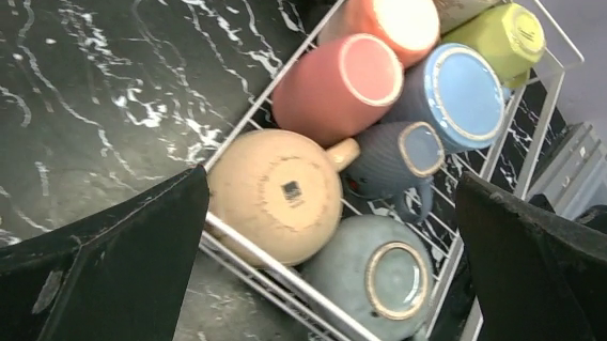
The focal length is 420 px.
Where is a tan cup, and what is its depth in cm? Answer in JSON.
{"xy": [274, 181], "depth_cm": 27.0}
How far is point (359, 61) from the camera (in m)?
0.309
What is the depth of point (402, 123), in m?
0.344
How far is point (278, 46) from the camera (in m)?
0.451
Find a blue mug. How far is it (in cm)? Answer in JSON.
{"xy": [452, 92], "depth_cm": 37.6}
